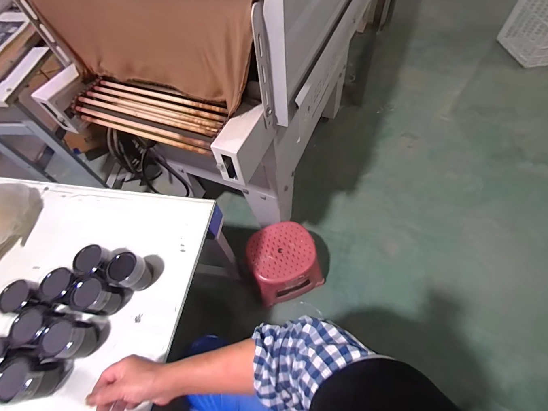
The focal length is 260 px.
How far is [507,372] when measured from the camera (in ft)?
3.06

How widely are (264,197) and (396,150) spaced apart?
86.3 centimetres

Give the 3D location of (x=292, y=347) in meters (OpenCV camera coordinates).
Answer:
(0.023, 0.178, 0.330)

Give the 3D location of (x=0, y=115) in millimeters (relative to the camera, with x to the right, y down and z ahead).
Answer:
(-914, -299, 877)

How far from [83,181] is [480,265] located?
2228 mm

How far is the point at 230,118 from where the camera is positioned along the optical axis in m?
0.54

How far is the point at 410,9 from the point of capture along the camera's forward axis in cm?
200.3

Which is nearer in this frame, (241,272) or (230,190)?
(241,272)

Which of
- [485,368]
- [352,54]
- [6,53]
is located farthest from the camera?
[352,54]

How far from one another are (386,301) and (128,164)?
3.730ft

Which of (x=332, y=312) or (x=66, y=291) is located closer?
(x=66, y=291)

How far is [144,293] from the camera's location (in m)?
0.57

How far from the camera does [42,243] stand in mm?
646

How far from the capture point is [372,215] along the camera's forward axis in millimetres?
1237

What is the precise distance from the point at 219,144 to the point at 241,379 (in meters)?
0.39

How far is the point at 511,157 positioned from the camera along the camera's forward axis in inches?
51.85

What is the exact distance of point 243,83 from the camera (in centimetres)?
48.5

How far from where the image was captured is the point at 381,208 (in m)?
1.25

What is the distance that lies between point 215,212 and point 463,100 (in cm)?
166.1

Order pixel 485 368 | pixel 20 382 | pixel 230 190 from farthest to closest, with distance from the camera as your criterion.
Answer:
pixel 230 190 → pixel 485 368 → pixel 20 382

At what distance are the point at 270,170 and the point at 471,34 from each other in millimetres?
2134

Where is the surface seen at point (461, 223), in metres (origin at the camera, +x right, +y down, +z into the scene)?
(0.807, 0.076, 1.128)

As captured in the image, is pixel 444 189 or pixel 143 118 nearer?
pixel 143 118
